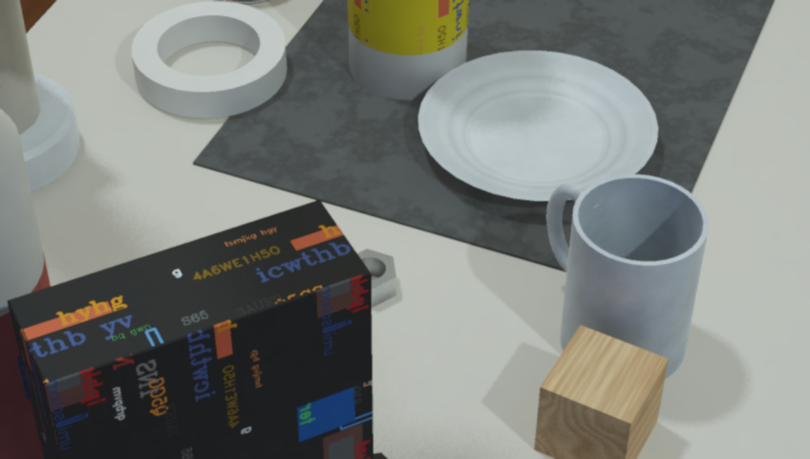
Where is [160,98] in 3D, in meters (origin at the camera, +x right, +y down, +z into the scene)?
(-0.176, -0.095, 1.130)

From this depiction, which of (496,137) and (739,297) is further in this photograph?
(496,137)

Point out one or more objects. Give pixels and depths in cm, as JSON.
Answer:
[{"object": "mug", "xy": [626, 286], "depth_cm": 89.0}, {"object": "cube", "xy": [599, 399], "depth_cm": 86.7}]

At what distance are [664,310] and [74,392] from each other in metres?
0.368

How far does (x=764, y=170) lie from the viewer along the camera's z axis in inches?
43.12

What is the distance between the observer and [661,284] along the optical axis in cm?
88.8

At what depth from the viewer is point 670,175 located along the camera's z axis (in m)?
1.087

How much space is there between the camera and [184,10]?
118.7 centimetres

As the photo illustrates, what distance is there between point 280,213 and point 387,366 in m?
0.227

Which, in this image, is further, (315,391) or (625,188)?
(625,188)

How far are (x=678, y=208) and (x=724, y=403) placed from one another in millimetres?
119

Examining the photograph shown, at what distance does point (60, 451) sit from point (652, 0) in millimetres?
703

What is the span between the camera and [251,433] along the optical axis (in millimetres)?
759

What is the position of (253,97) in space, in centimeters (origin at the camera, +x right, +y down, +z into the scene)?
(-10.9, -9.6, 113.3)

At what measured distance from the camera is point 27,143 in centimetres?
105.7

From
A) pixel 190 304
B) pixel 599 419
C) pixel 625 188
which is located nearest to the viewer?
pixel 190 304

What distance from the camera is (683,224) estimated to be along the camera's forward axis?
3.066 ft

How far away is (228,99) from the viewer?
3.685 ft
